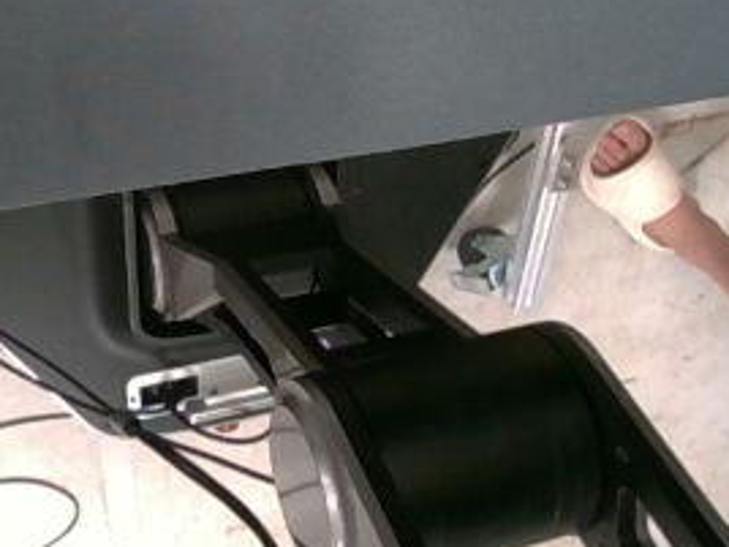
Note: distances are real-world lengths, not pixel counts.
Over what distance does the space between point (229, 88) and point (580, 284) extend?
1486 mm

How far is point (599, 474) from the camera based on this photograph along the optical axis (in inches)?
22.88

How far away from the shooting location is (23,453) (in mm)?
1403

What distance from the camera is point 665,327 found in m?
1.83

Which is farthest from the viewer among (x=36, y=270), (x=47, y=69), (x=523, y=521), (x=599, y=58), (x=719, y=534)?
(x=36, y=270)

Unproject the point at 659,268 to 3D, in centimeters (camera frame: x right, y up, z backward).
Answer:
(45.2, 0.8, -173.2)

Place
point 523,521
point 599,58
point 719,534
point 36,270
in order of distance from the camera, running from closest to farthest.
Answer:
1. point 599,58
2. point 719,534
3. point 523,521
4. point 36,270

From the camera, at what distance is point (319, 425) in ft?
1.83

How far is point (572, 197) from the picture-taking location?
5.118 feet

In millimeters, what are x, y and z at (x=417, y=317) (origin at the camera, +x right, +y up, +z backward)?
(33, -29, -721)

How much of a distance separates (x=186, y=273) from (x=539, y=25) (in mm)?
660

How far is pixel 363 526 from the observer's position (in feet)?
1.73

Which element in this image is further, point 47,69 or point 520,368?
point 520,368

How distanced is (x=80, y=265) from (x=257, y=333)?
246mm

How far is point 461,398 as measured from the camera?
1.885 ft

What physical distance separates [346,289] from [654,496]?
334 mm

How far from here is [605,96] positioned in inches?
11.15

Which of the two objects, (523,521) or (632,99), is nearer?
(632,99)

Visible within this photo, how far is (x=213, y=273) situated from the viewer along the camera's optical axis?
2.713 feet

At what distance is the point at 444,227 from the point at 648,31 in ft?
2.74

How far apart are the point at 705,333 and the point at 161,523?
96.6 centimetres

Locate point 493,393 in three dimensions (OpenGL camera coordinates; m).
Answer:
(0.066, -0.063, -0.578)
